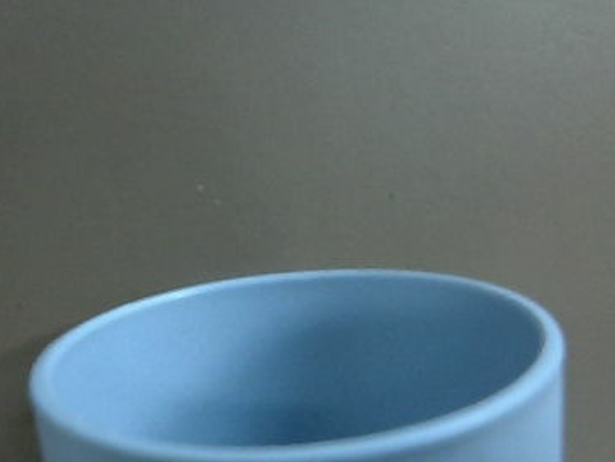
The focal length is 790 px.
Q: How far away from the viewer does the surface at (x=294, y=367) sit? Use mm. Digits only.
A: 158
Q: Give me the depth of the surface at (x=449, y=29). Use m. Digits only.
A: 0.172
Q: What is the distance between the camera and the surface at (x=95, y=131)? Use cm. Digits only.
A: 14.5
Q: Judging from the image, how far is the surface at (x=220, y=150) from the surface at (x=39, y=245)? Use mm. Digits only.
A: 39
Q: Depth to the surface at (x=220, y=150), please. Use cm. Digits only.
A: 15.4
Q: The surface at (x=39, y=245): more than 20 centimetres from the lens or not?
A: No
